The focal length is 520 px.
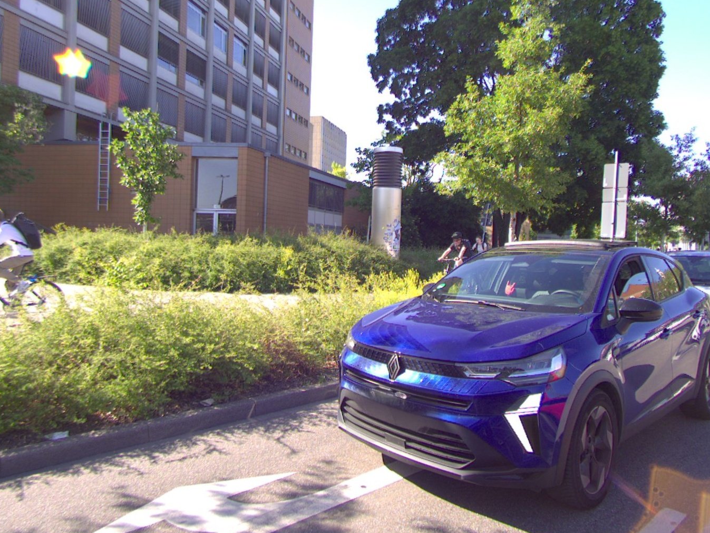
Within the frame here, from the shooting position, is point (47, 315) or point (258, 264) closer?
point (47, 315)

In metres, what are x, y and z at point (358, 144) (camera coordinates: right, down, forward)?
(0.11, -4.80, 21.36)

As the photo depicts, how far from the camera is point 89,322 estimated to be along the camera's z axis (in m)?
4.78

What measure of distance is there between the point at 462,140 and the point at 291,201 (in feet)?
51.0

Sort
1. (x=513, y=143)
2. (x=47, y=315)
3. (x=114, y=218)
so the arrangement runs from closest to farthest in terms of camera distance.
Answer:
(x=47, y=315) < (x=513, y=143) < (x=114, y=218)

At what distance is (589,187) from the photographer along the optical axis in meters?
31.9

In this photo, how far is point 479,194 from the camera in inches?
399

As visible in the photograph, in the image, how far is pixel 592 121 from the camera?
91.2ft

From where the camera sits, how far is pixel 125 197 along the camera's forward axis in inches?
866

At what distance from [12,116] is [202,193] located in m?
7.84

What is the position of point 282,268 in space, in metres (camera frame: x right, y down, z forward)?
(-1.91, 0.04, 13.70)

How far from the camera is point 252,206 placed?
21.6 m

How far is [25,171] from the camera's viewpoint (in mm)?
22767

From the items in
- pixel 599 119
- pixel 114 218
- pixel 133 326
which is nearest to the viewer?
pixel 133 326

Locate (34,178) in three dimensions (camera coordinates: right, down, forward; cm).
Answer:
(-1459, -384, 2271)

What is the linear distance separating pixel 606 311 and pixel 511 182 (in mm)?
5788

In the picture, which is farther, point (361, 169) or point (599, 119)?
point (599, 119)

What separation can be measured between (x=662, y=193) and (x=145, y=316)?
59.4ft

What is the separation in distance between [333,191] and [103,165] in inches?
510

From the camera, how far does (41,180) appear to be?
22692 millimetres

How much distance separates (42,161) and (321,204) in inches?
545

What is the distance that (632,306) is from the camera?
12.3 feet

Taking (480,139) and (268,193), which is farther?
(268,193)
